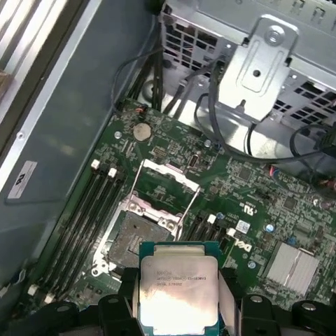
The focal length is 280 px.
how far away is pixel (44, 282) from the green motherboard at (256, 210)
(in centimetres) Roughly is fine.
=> 24 cm
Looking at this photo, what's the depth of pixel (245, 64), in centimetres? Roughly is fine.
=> 23 cm
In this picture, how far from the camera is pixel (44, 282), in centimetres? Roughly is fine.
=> 29 cm
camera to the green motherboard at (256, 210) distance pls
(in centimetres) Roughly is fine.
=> 30 cm
